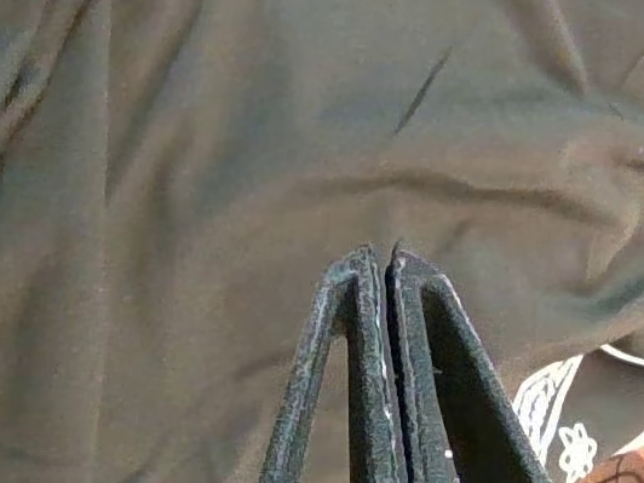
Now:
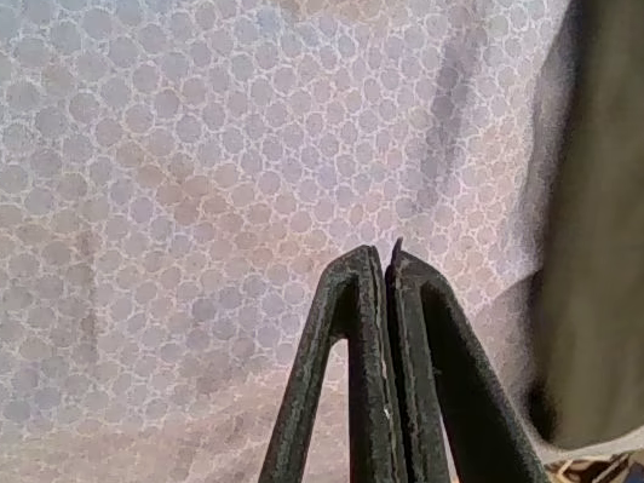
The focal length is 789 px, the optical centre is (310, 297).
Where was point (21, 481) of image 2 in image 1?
out of view
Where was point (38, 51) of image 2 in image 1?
out of view
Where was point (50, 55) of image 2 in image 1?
out of view
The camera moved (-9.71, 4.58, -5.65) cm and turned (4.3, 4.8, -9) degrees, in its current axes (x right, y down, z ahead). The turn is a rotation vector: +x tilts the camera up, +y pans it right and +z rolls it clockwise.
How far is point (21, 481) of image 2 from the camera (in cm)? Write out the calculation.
Match in image 1: out of view, so can't triangulate
Estimated depth ~ 22.5 cm
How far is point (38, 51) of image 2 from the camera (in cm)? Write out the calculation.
Match in image 1: out of view, so can't triangulate
Estimated depth ~ 16.3 cm
